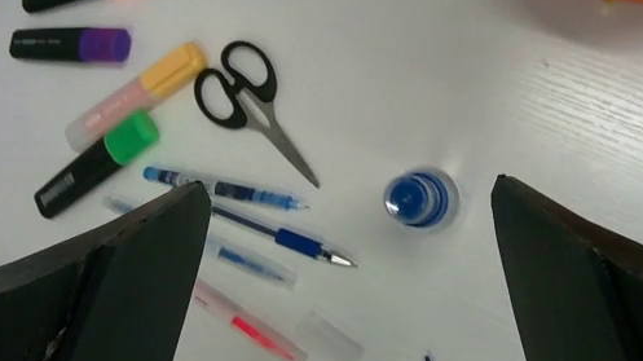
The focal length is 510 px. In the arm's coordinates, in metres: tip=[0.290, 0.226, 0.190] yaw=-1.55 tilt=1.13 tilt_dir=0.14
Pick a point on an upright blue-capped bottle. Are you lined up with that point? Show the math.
Upright blue-capped bottle: pixel (419, 199)
Going straight down, the gripper lands at: (381, 202)
Offset right in the image ≈ 0.014 m
Offset up in the image ≈ 0.001 m
Image right, in the arm's axes = (cos(yaw), sin(yaw)) = (cos(-1.55), sin(-1.55)) = (0.021, -1.000)
Image up, in the arm's axes = (-sin(yaw), cos(yaw)) = (1.000, 0.021)
Move = offset right · image right + offset up · image up = 0.014 · (0.021, -1.000) + 0.001 · (1.000, 0.021) = (0.001, -0.014) m
Target = tip + move = (0.290, 0.226) + (0.001, -0.014) = (0.291, 0.212) m
Distance to move = √(0.001² + (-0.014)²) = 0.014 m
Lined up (within 0.02 m)? 0.014 < 0.02, so yes
